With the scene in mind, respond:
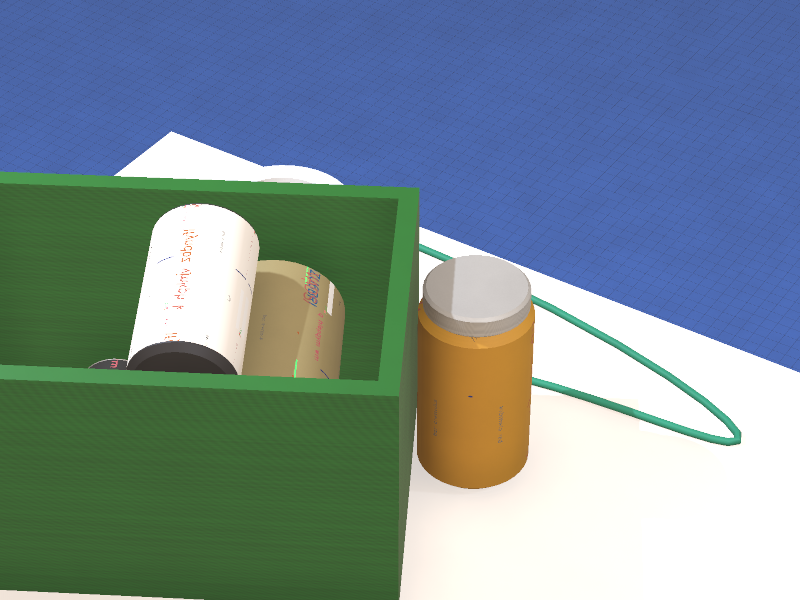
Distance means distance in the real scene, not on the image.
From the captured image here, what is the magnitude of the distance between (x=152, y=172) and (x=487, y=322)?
1.480 feet

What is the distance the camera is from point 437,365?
1.376 m

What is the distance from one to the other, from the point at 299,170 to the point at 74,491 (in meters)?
0.434

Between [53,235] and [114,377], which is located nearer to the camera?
[114,377]

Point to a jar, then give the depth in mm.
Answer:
(474,371), 1367 mm

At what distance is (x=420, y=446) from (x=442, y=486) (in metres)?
0.029

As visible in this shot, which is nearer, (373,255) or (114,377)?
(114,377)

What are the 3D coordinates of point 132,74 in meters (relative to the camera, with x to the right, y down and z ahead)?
(-0.384, -0.324, 3.214)

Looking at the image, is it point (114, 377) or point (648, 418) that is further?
point (648, 418)

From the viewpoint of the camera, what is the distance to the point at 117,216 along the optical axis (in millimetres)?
1418

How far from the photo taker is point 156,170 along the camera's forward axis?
171.4 centimetres

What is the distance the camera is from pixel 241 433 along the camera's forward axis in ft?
4.177

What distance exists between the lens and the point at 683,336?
155.7 cm

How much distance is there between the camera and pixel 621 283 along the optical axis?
2.833m

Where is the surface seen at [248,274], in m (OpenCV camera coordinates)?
(-0.090, -0.015, 1.337)

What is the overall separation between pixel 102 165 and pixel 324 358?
5.665 ft

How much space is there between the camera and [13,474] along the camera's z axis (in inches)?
51.37

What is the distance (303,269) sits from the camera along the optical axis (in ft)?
4.583
